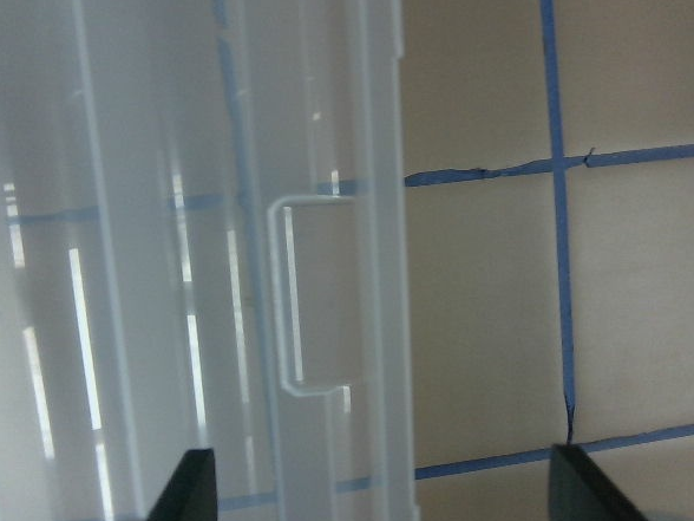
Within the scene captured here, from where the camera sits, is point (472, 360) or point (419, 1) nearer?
point (419, 1)

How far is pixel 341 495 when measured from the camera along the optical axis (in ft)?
1.463

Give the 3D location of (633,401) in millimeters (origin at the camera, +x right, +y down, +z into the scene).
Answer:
(243, 119, 464)

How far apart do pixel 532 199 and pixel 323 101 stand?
179 mm

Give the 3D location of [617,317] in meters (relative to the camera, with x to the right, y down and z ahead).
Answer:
(0.223, 0.047, 0.451)

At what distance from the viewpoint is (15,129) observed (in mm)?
379

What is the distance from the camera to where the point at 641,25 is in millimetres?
418

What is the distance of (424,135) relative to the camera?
41.2cm

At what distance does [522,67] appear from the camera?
41.2cm

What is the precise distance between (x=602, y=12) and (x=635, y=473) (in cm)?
38.2

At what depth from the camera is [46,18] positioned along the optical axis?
37.1cm

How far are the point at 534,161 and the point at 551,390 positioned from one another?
189 millimetres

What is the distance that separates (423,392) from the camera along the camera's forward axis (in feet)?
1.448

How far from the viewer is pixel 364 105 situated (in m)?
0.404

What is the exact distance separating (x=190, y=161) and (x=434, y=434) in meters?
0.288

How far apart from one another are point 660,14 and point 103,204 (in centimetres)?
44.4

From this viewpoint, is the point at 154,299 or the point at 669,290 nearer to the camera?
the point at 154,299

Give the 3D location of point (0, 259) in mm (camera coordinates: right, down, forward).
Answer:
(-249, -1, 390)

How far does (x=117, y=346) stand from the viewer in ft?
1.340

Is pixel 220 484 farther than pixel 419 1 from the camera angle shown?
Yes

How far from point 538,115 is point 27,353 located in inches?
16.70
